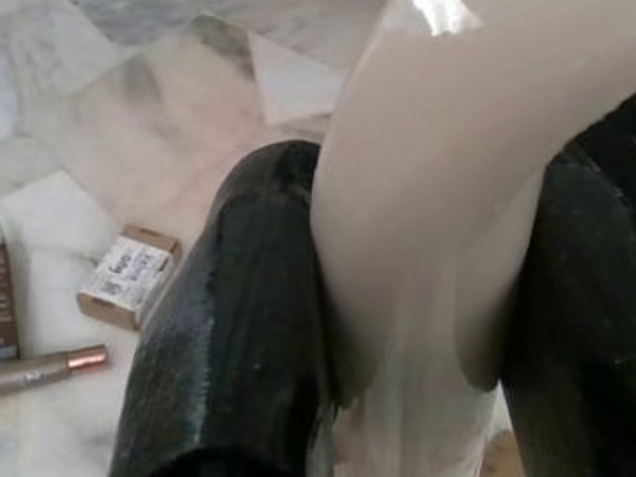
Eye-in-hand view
distance from camera to the point at (x=140, y=220)? 40.6 inches
Which is closer to where the photo was taken from, the point at (x=420, y=431) or the point at (x=107, y=263)? The point at (x=420, y=431)
Please tell me the depth of the point at (x=176, y=50) as seen from the camera. 50.2 inches
Which has more distance from the camera: the point at (x=20, y=351) or the point at (x=385, y=385)? The point at (x=20, y=351)
Checking: how far is the point at (x=325, y=263) from my camera right now? 2.7 inches
